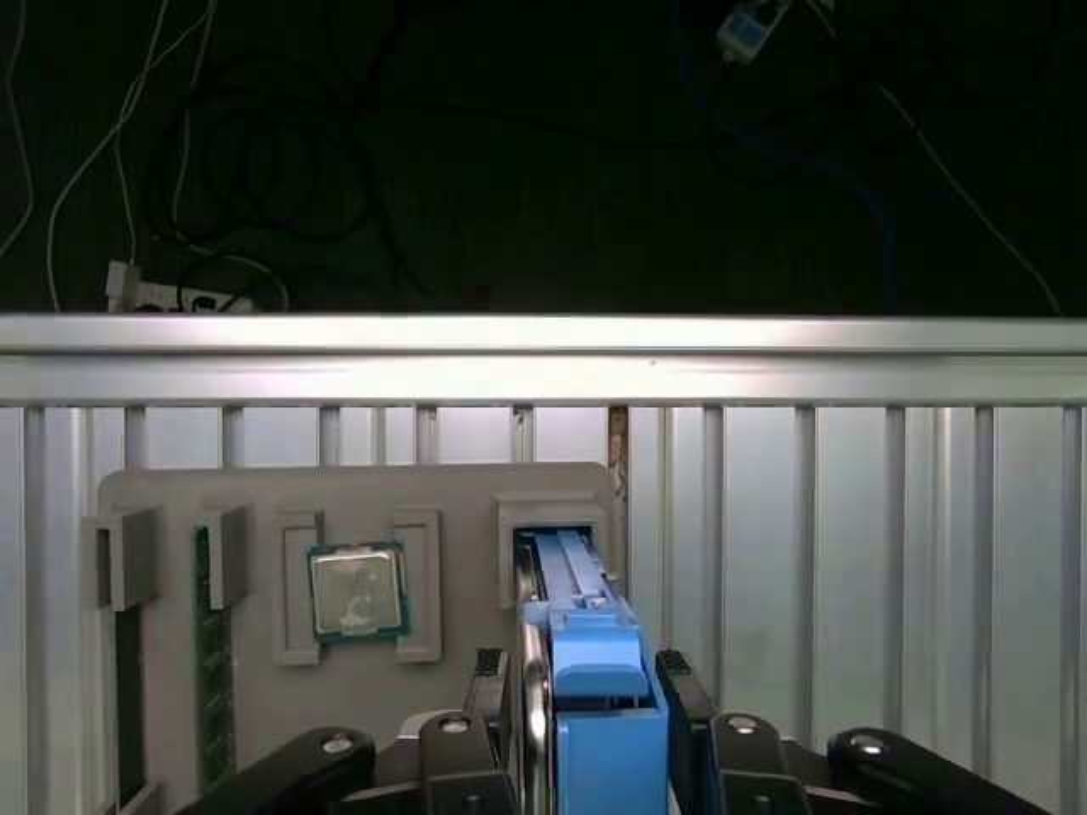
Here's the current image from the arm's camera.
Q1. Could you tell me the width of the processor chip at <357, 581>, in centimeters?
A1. 3.5 cm

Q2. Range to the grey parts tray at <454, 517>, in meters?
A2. 0.270 m

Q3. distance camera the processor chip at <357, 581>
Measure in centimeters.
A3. 25.8 cm

